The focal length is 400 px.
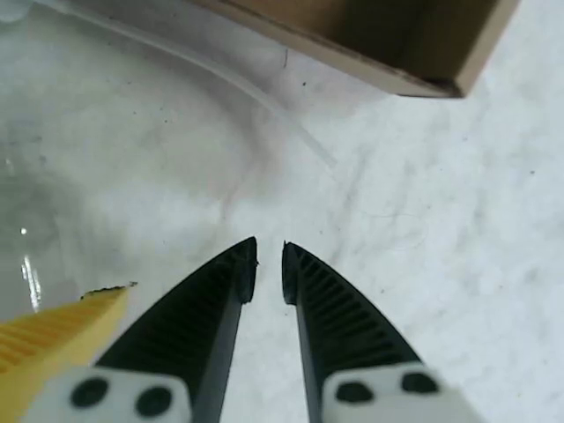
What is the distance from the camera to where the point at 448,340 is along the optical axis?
161 millimetres

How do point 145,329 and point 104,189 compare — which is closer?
point 145,329

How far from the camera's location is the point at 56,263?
156mm

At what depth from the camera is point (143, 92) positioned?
5.54 inches

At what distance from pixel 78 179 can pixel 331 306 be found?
10.6 cm

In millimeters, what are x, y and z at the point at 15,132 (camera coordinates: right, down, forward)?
(-99, -29, 143)

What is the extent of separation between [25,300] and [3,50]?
0.094 m

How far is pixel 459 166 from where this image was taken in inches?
5.69

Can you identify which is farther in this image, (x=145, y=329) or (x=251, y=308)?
(x=251, y=308)

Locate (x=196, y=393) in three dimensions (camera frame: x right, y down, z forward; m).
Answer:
(-0.018, 0.035, 0.077)

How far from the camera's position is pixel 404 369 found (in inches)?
3.16

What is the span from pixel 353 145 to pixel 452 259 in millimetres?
58

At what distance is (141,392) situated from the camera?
0.072 m

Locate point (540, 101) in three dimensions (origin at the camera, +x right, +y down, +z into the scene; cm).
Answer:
(8.9, -3.9, 14.1)

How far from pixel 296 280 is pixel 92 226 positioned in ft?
0.276

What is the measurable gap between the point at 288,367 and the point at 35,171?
0.124 m

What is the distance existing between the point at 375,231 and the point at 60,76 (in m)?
0.126

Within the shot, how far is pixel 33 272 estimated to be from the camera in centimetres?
15.7

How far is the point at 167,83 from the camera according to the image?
139mm

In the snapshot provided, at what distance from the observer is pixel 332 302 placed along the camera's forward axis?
10.8 cm

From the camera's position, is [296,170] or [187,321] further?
[296,170]
